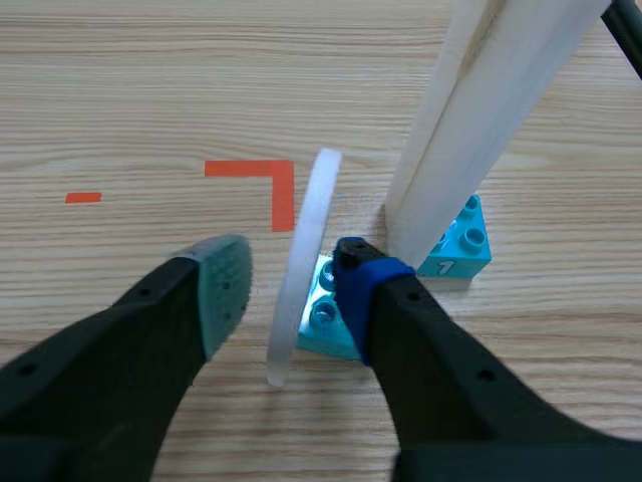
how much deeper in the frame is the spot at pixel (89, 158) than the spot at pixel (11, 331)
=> 4.2 cm.
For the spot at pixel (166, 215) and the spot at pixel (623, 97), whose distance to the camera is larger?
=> The spot at pixel (623, 97).
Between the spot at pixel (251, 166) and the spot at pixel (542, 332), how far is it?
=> 16.0 cm.
